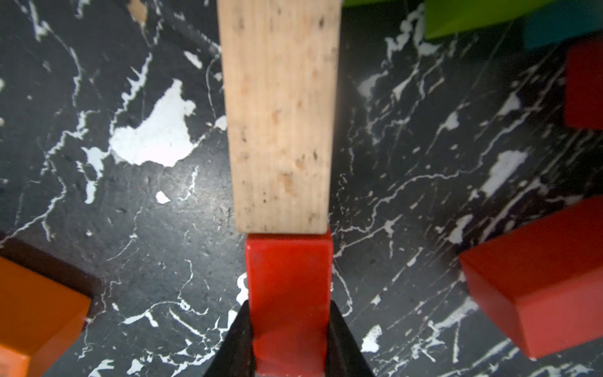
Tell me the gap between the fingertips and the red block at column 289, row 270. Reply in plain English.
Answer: The red block at column 289, row 270 is located 4.1cm from the end effector's fingertips.
